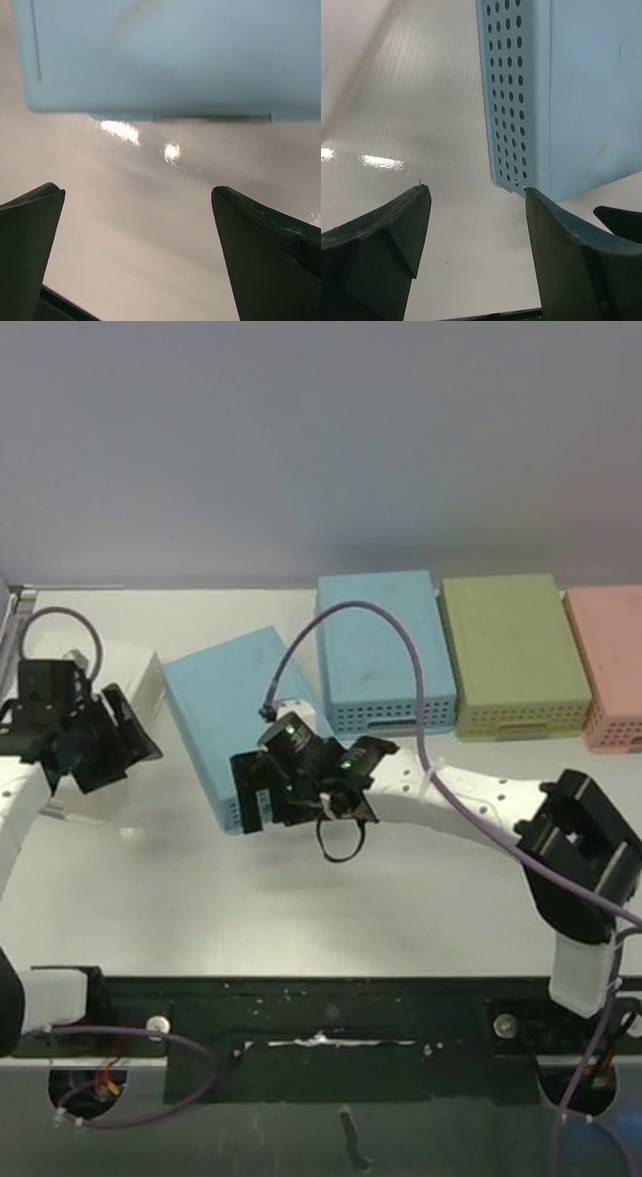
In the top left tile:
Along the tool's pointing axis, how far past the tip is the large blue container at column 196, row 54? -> 2.2 cm
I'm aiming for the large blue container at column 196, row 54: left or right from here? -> right
